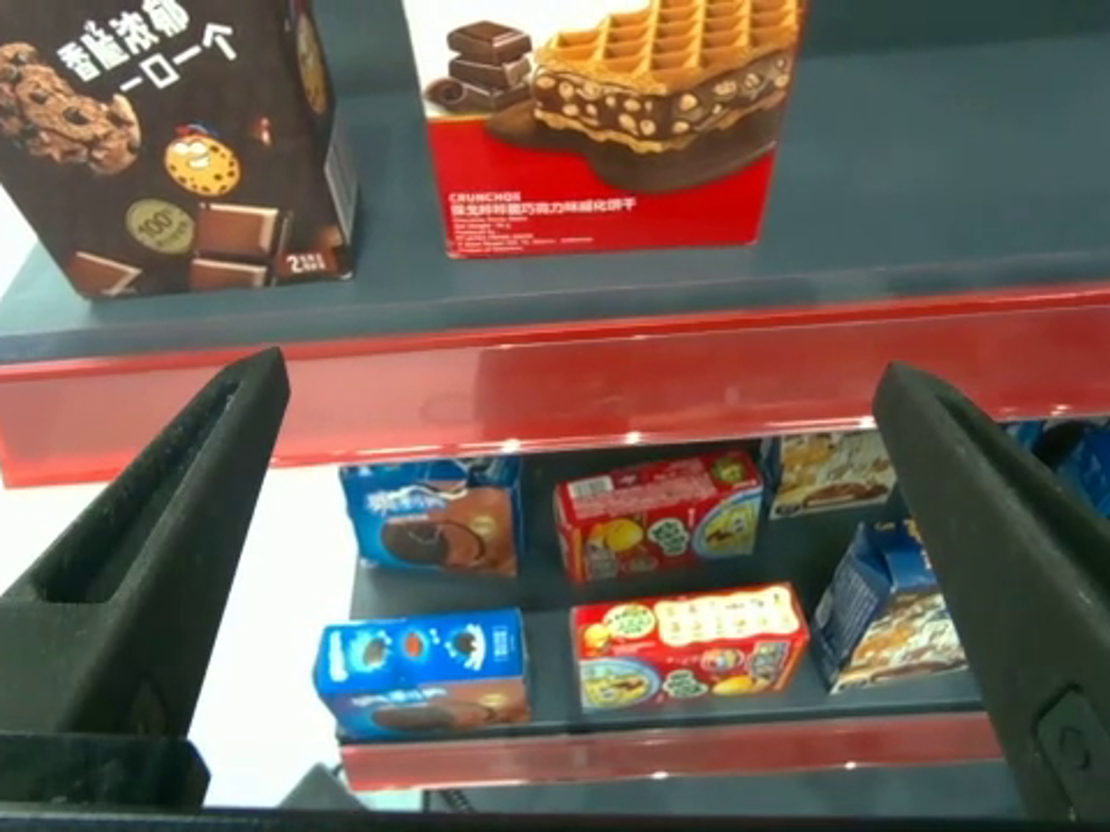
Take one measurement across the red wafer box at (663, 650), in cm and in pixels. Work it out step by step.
Actual size ≈ 13.4 cm
Edges: (578, 660), (805, 634)
Size in pixels = sqrt((805 - 578)^2 + (660 - 634)^2) = 228 px
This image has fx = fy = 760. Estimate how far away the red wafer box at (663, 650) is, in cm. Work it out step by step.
Depth = focal length * actual size / size in pixels = 760 * 13.4 / 228 = 44.7 cm
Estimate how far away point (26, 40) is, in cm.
15.2
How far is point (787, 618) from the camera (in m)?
0.444
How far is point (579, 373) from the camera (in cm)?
20.2
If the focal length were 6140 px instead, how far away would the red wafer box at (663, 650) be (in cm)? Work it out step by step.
Depth = focal length * actual size / size in pixels = 6140 * 13.4 / 228 = 360.9 cm
